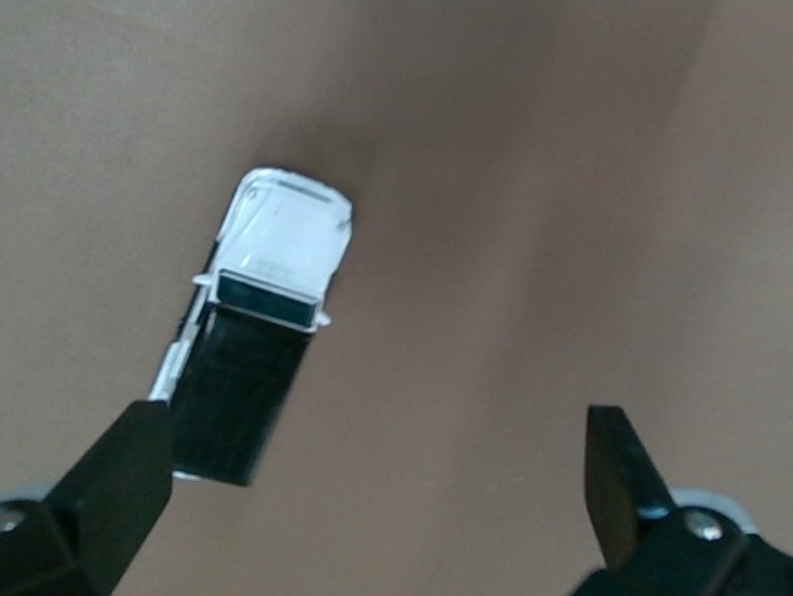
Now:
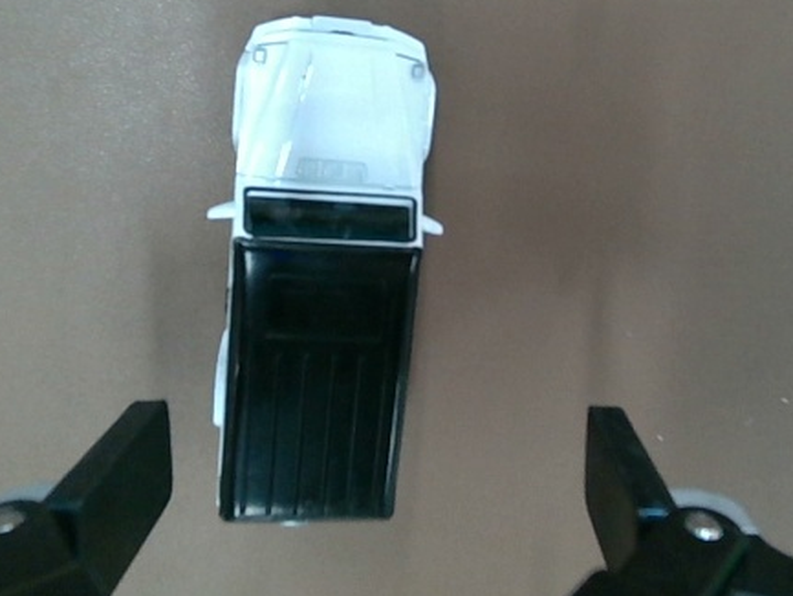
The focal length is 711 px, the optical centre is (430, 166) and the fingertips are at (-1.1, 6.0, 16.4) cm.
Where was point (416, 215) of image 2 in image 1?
[315, 311]
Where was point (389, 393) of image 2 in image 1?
[270, 410]
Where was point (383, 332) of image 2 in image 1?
[279, 375]
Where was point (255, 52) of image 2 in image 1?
[250, 190]
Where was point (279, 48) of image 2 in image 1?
[264, 192]
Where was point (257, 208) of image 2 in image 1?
[224, 284]
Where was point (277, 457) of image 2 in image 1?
[191, 434]
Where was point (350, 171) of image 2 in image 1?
[284, 274]
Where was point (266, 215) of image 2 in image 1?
[229, 290]
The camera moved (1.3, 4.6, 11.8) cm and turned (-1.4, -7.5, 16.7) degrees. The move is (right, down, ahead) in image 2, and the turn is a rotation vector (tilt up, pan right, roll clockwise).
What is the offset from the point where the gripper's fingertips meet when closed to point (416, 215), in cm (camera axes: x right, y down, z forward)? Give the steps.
In image 1: (315, 311)
Lens distortion: small
Corrected for the turn = (315, 311) rotated by (1.4, 7.5, -16.7) degrees = (451, 305)
Parallax in y = 305 - 215 = 90 px
Pixels from centre = 305 - 166 = 139 px
Depth = (focal length * move down - pixels from centre * move ahead) / parallax = (711 * 4.6 - 139 * 11.8) / 90 = (3270.6 - 1640.2) / 90 = 1630.4 / 90 = 18.1 cm
Right of the camera = (x - centre x) * depth / focal length = (416 - 430) * 18.1 / 711 = -0.4 cm
Down from the camera = (y - centre y) * depth / focal length = (215 - 166) * 18.1 / 711 = 1.2 cm
From the fingertips = (right, down, depth) - fingertips = (-0.4, 1.2, 18.1) - (-1.1, 6.0, 16.4) = (0.7, -4.8, 1.7) cm
Would closing now pinch that exact spot? no
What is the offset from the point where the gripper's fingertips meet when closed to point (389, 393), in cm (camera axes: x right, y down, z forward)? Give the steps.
In image 1: (270, 410)
Lens distortion: small
Corrected for the turn = (270, 410) rotated by (1.4, 7.5, -16.7) degrees = (437, 409)
Parallax in x = 437 - 389 = 48 px
Pixels from centre = 437 - 430 = 7 px
Depth = (focal length * move right - pixels from centre * move ahead) / parallax = (711 * 1.3 - 7 * 11.8) / 48 = (924.3 - 82.6) / 48 = 841.7 / 48 = 17.5 cm
Right of the camera = (x - centre x) * depth / focal length = (389 - 430) * 17.5 / 711 = -1.0 cm
Down from the camera = (y - centre y) * depth / focal length = (393 - 166) * 17.5 / 711 = 5.6 cm
From the fingertips = (right, down, depth) - fingertips = (-1.0, 5.6, 17.5) - (-1.1, 6.0, 16.4) = (0.1, -0.4, 1.1) cm
Would closing now pinch that exact spot? maybe
